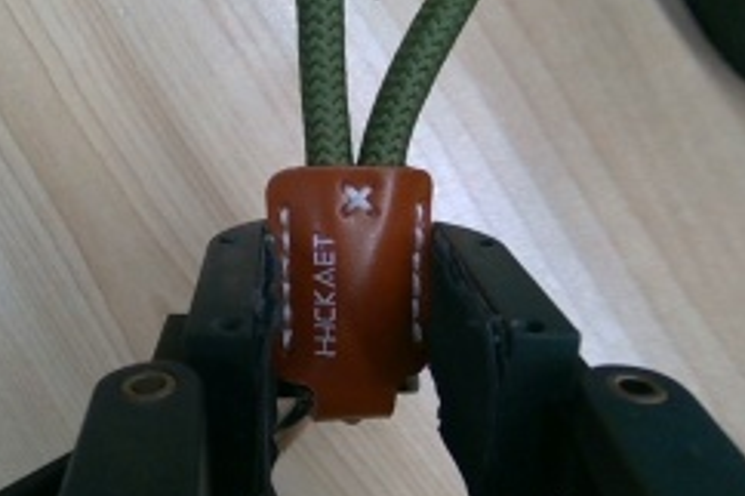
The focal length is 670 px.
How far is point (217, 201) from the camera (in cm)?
19.2
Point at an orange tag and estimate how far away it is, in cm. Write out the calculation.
Location: (346, 211)
Edges: (349, 167), (349, 417)
Apparent size = 417 - 167 = 250 px
True size ≈ 3.5 cm
Distance = focal length · true size / apparent size = 670 · 3.5 / 250 = 9.4 cm
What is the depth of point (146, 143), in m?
0.191
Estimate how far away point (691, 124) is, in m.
0.198
